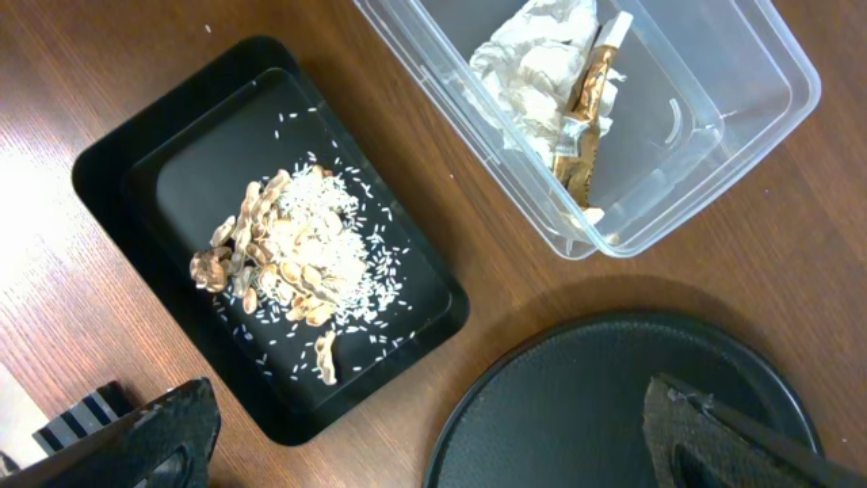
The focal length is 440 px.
[request] In the picture, is the round tray at (543, 426) further left or further right than the shallow black rectangular tray at (164, 175)?
[reply] Right.
[request] Is the shallow black rectangular tray at (164, 175) slimmer than 0.4 m?
[reply] Yep.
[request] Looking from the round tray at (543, 426) in the image, is the shallow black rectangular tray at (164, 175) up or down?
[reply] Up.
